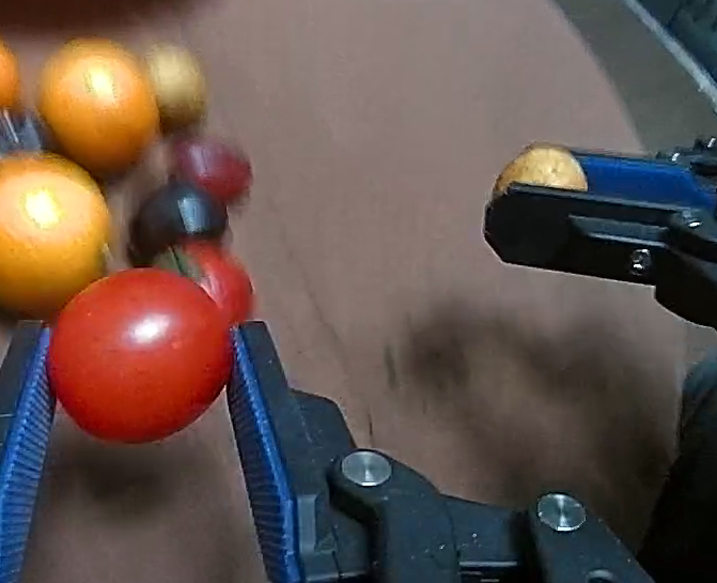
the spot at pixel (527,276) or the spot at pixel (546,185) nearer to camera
spot at pixel (546,185)
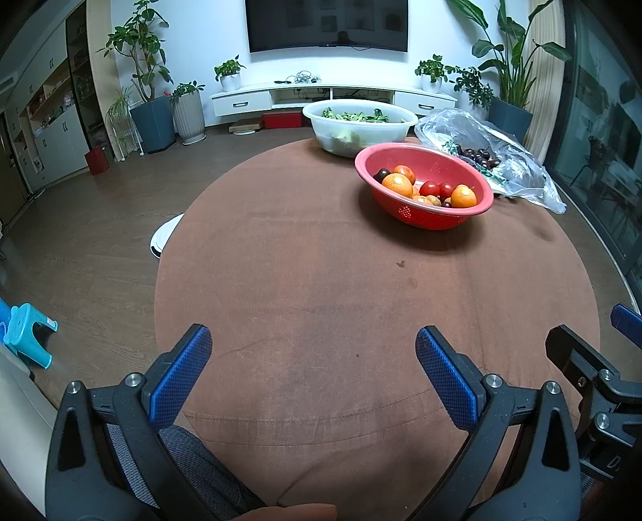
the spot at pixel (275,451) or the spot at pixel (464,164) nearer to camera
spot at pixel (275,451)
